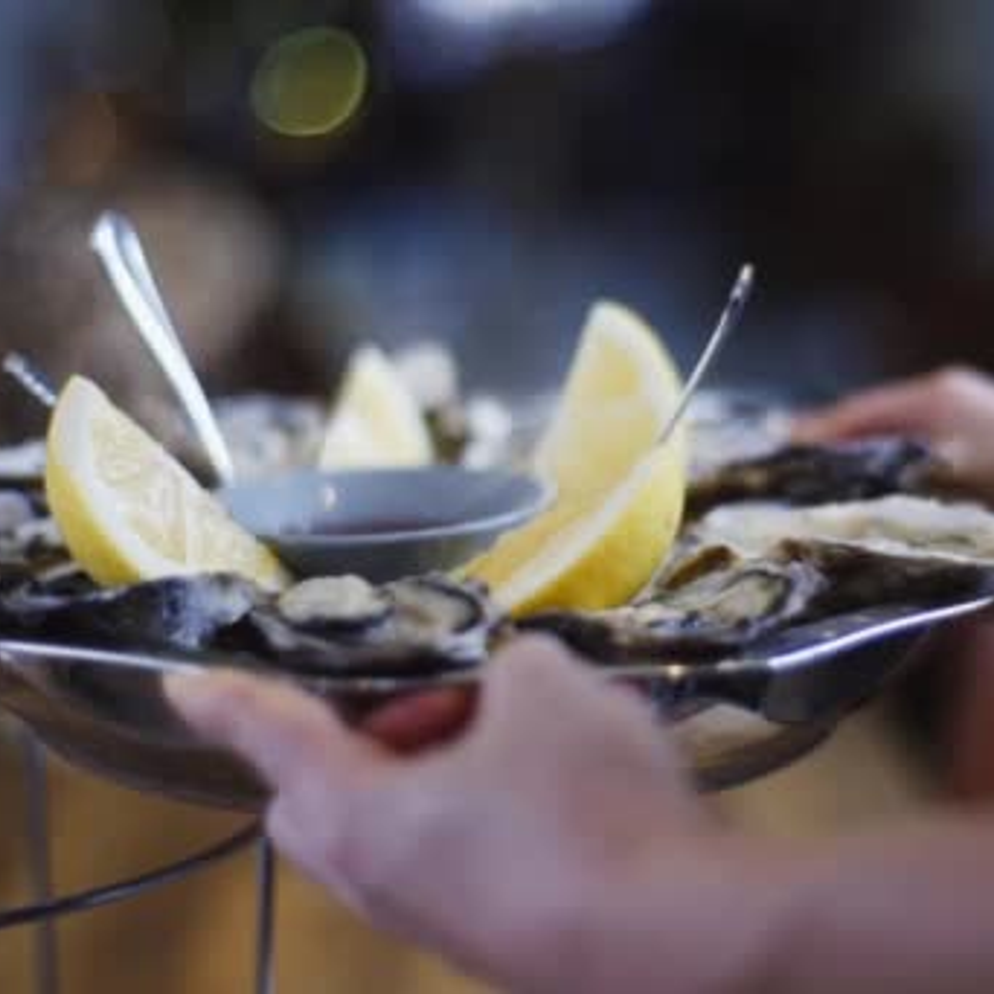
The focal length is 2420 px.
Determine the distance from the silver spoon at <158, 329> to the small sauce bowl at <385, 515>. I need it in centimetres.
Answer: 9.4
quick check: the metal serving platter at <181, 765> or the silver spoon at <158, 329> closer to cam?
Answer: metal serving platter
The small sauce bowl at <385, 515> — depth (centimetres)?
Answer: 72.0
